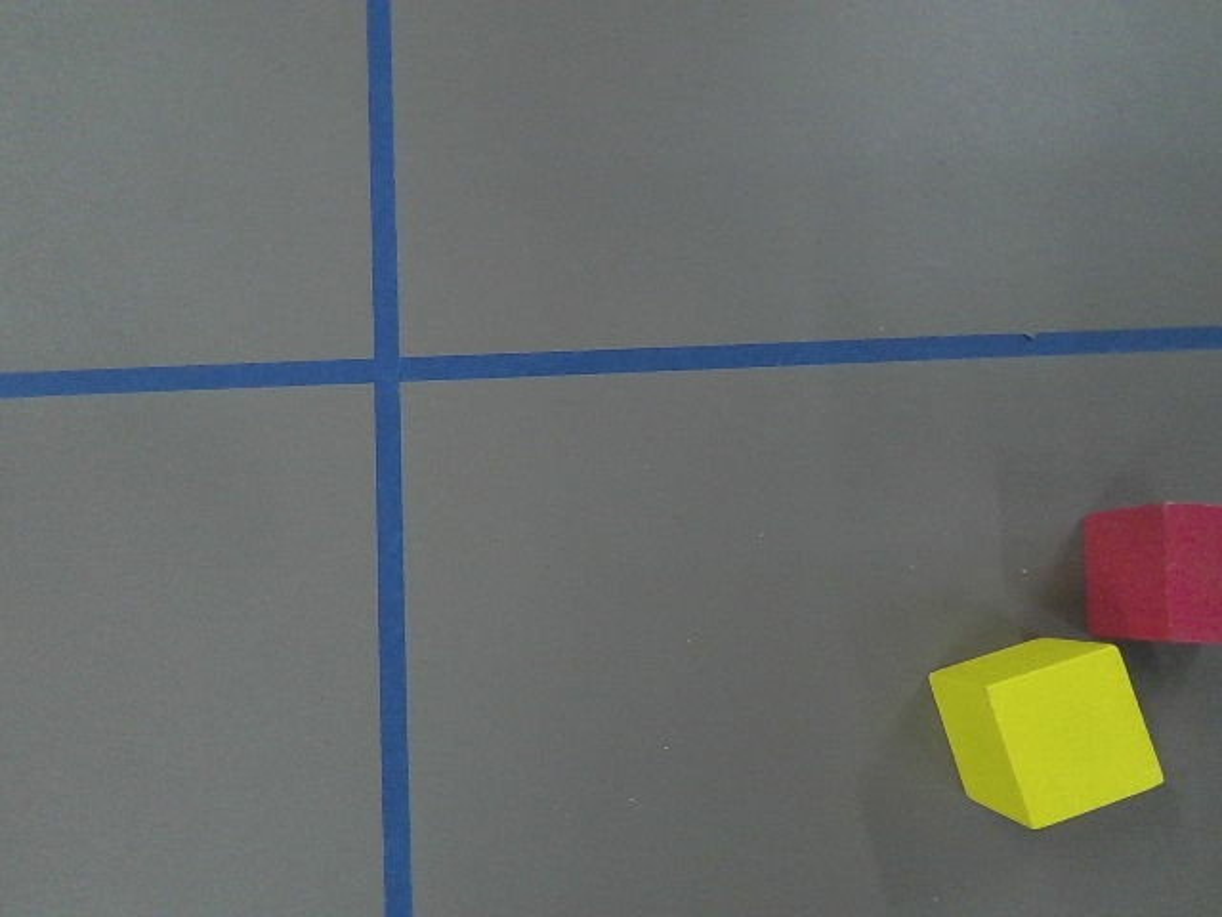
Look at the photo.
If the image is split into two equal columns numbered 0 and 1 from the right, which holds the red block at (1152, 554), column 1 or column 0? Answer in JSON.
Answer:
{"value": "column 0"}
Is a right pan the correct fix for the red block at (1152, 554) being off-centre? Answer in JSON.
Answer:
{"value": "yes"}
